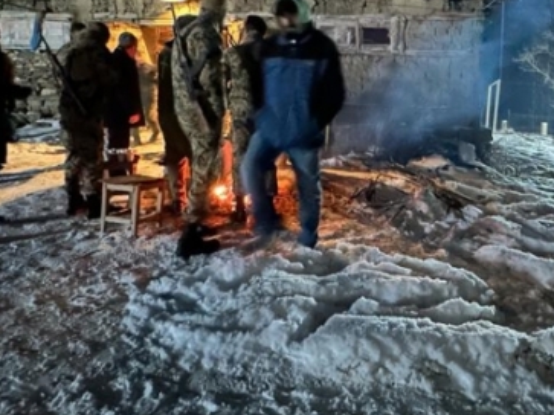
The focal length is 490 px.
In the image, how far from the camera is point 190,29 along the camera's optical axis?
4.56m

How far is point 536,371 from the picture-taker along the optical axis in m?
2.53

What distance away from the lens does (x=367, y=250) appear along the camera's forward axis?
165 inches

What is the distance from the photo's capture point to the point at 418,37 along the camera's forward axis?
968cm

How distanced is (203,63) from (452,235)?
295cm

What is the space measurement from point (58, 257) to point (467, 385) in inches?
135

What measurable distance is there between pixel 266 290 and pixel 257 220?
1.07 metres

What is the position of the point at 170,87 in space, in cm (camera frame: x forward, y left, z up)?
(497, 105, 123)

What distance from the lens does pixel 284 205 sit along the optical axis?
607 cm

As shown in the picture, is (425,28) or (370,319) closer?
(370,319)

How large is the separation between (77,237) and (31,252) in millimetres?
448

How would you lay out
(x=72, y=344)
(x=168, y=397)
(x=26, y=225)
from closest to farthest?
(x=168, y=397)
(x=72, y=344)
(x=26, y=225)

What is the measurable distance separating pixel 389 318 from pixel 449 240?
78.4 inches

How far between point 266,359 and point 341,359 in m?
0.40

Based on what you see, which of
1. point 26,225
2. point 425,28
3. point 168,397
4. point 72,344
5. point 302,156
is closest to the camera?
point 168,397

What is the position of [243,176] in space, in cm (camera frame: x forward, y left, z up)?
(432, 27, 30)

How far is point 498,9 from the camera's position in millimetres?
12188

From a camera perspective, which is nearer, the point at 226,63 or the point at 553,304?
the point at 553,304

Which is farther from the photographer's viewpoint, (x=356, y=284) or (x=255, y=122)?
(x=255, y=122)

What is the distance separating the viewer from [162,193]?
551cm

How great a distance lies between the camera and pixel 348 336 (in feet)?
9.29

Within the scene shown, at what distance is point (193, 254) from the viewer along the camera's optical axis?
4306mm

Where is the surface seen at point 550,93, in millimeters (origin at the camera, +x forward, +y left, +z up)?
(29061, -18021, 7367)
